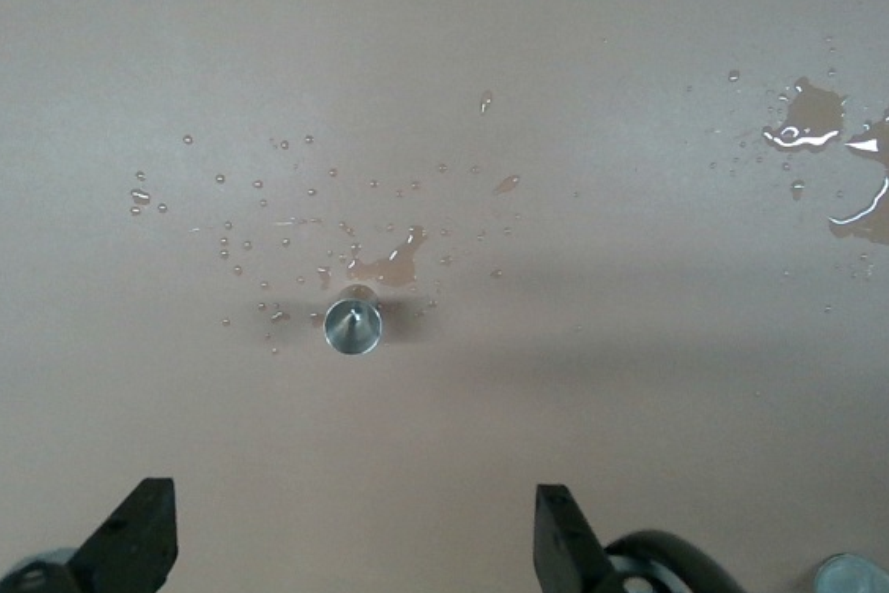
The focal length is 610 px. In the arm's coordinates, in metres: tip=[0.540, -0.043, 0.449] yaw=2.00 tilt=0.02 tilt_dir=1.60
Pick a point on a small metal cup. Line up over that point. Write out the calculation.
Small metal cup: pixel (352, 327)
Going straight down, the gripper lands at: (375, 317)
Gap right in the picture ≈ -0.019 m
Gap up in the picture ≈ -0.008 m
Picture right, in the arm's axes = (cos(yaw), sin(yaw)) = (cos(2.00), sin(2.00)) = (-0.416, 0.909)
Picture up, in the arm's axes = (-sin(yaw), cos(yaw)) = (-0.909, -0.416)
Move = gap right × picture right + gap up × picture up = -0.019 × (-0.416, 0.909) + (-0.008) × (-0.909, -0.416) = (0.015, -0.014) m
New position = tip + move = (0.540, -0.043) + (0.015, -0.014) = (0.555, -0.057) m
Length of the move = √(0.015² + (-0.014)²) = 0.021 m
Already lined up (within 0.02 m)? 0.021 ≥ 0.02, so no
